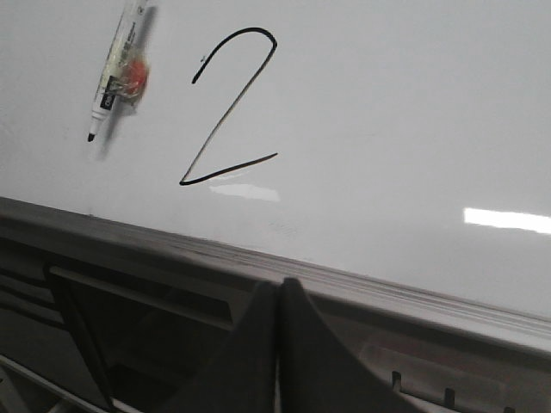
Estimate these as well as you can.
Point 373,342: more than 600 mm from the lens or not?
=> Nope.
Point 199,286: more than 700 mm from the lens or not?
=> Nope.
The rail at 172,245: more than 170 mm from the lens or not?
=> Yep.
